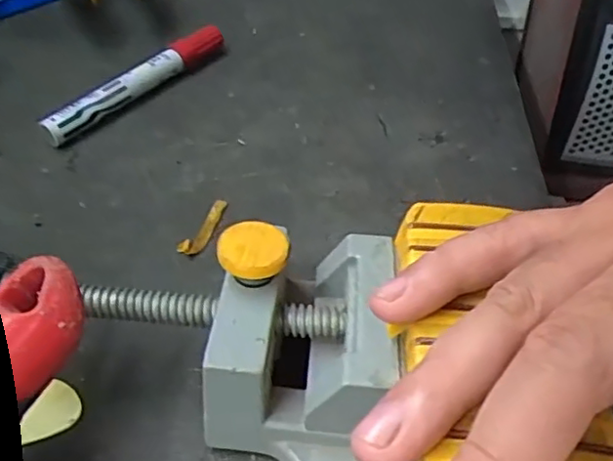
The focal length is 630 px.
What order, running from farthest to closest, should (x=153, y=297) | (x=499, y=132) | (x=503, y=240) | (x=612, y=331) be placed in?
(x=499, y=132) → (x=153, y=297) → (x=503, y=240) → (x=612, y=331)

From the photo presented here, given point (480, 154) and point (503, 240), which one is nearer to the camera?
point (503, 240)

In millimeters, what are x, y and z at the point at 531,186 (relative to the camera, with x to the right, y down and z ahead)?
(119, -23, 335)

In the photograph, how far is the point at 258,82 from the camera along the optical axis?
0.393 m

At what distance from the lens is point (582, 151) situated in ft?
2.912

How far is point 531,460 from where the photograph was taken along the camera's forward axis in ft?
0.459

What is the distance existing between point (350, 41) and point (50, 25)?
206 millimetres

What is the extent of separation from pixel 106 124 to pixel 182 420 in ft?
0.615

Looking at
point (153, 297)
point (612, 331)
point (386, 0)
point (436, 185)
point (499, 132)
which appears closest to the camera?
point (612, 331)

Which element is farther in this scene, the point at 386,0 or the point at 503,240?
the point at 386,0

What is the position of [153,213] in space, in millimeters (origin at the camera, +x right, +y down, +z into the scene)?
(-75, -8, 309)

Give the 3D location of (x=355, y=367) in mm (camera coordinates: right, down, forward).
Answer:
(15, 42, 195)

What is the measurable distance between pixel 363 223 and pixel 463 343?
0.486 ft

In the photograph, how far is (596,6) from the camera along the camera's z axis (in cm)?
77.3

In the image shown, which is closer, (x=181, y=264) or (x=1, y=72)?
(x=181, y=264)

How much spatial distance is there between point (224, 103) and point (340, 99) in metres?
0.070

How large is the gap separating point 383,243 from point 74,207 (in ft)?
0.528

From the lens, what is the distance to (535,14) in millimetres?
699

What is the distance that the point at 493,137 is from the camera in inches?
14.37

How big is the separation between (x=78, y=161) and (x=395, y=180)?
0.549ft

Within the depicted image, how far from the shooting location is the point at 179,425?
0.231 metres

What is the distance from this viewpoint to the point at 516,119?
37.8 centimetres

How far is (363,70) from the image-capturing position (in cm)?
40.7
